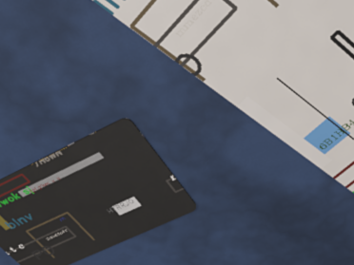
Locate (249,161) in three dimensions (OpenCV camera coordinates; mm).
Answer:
(29, 12, 202)

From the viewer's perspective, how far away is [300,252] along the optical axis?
0.762 ft

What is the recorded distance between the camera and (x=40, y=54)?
0.176 metres

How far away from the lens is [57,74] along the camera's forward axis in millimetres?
180

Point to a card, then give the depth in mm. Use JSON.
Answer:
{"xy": [79, 199], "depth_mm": 214}

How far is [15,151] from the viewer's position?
0.200 m

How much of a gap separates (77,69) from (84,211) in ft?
0.220

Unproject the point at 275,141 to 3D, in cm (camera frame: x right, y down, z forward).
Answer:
(3.8, 0.4, 19.7)

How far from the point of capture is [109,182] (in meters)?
0.208

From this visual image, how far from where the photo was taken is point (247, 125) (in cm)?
19.2

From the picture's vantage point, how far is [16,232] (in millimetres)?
225

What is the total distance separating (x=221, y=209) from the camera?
21.7cm
